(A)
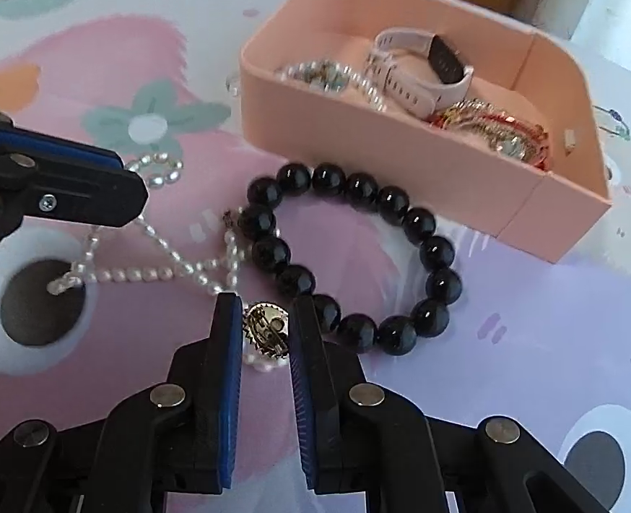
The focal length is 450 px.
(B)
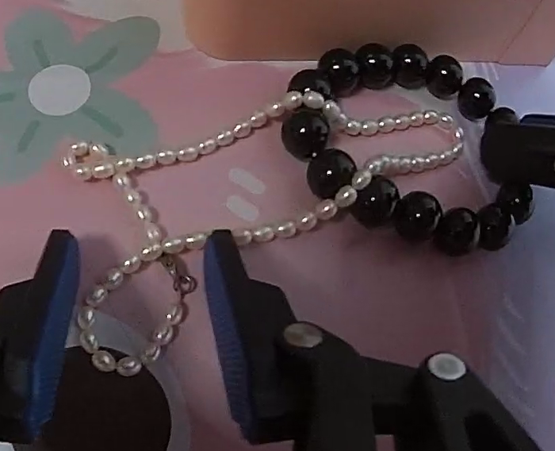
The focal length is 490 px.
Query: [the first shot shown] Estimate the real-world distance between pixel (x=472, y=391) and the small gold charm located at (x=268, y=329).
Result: Approximately 89 mm.
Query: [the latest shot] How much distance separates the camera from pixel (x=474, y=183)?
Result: It's about 169 mm away.
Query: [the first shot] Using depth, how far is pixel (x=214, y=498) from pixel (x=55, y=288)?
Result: Approximately 106 mm.
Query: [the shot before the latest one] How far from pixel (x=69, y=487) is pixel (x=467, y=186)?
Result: Best guess: 178 mm.
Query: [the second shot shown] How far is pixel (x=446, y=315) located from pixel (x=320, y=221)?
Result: It comes to 52 mm.
